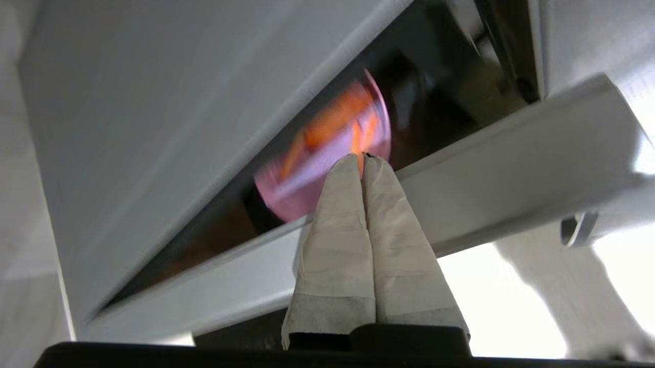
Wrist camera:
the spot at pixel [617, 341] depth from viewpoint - 29.3 cm
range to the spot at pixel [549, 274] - 31.5 cm
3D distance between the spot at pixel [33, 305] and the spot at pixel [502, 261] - 116.3 cm
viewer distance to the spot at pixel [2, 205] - 64.0 cm
